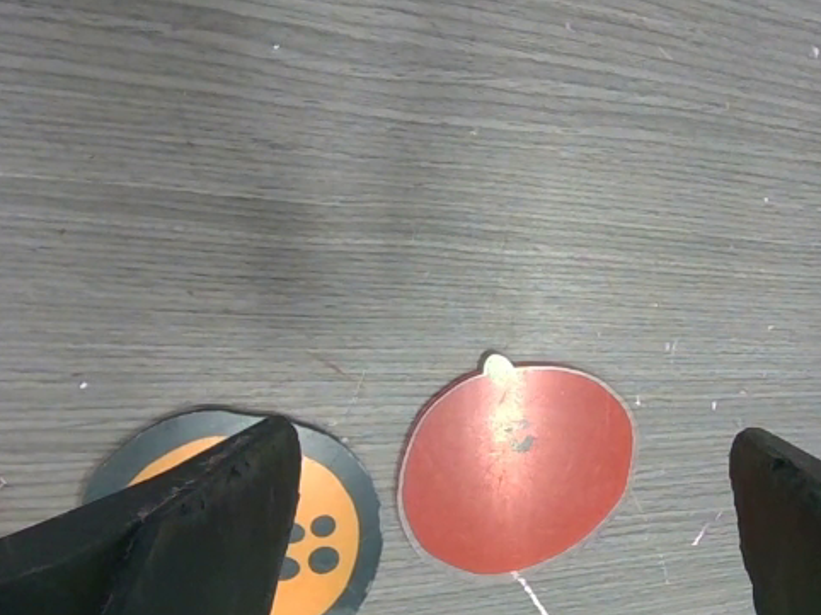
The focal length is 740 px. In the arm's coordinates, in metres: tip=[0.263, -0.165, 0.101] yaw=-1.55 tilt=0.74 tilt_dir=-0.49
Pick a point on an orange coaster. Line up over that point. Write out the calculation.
Orange coaster: at (520, 445)
Spot straight below the gripper: (398, 347)
Offset right in the picture ≈ 0.041 m
Offset up in the picture ≈ -0.039 m
Picture right, in the arm's axes = (cos(yaw), sin(yaw)) = (cos(-1.55), sin(-1.55)) = (0.021, -1.000)
Picture up, in the arm's axes = (-sin(yaw), cos(yaw)) = (1.000, 0.021)
Move = offset right × picture right + offset up × picture up = 0.041 × (0.021, -1.000) + (-0.039) × (1.000, 0.021) = (-0.038, -0.042) m
Goal = tip + move = (0.263, -0.165) + (-0.038, -0.042) = (0.225, -0.207) m
Distance to move = √((-0.038)² + (-0.042)²) = 0.057 m
Lined up already (within 0.02 m)? 0.057 ≥ 0.02, so no
